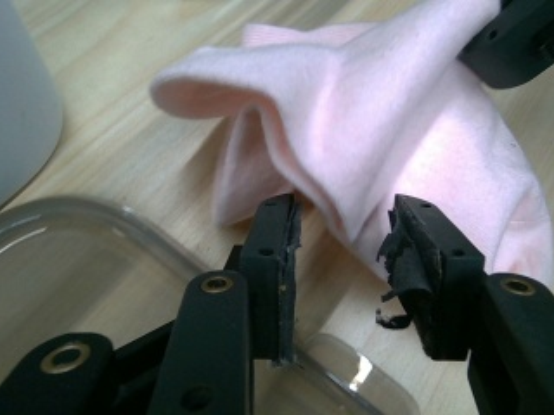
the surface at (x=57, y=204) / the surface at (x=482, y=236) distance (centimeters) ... 12.7
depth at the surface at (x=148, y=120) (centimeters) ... 14.1
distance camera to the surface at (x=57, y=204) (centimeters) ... 12.5
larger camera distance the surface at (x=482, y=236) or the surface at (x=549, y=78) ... surface at (x=549, y=78)
